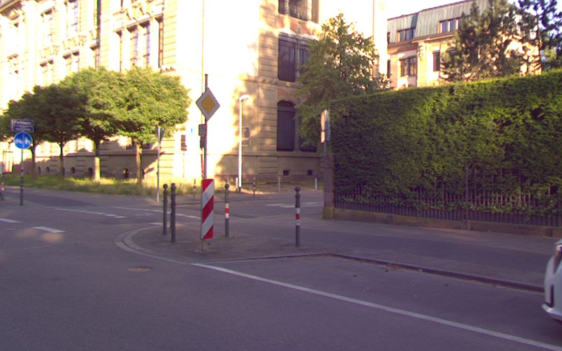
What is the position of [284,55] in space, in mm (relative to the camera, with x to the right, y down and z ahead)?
(321, -8304, 39325)

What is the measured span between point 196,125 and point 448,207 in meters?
24.3

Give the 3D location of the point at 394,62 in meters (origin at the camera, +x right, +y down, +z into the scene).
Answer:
(14.51, -14.13, 69.18)

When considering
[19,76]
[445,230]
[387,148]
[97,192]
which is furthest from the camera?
[19,76]

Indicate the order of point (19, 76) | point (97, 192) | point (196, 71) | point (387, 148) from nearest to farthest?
point (387, 148) → point (97, 192) → point (196, 71) → point (19, 76)

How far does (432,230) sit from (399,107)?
3866 mm

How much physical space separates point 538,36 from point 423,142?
4760 mm

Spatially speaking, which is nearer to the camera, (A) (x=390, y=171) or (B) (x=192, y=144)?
(A) (x=390, y=171)

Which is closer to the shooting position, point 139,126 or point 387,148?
point 387,148

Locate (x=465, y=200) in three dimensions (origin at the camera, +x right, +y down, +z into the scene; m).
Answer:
(4.10, 0.57, 11.88)

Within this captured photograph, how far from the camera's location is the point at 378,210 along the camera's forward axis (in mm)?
13697

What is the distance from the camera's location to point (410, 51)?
67.2 metres

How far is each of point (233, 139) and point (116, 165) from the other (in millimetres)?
8513

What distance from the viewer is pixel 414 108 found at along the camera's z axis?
41.8 feet

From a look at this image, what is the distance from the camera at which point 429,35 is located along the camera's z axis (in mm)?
63586

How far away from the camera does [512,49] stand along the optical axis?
1474cm

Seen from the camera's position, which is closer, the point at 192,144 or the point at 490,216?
the point at 490,216

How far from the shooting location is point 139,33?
37.6 m

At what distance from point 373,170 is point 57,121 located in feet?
73.2

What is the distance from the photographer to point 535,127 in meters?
10.6

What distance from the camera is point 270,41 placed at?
3790 centimetres

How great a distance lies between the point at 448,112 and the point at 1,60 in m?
58.8

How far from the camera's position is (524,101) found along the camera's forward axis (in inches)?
426
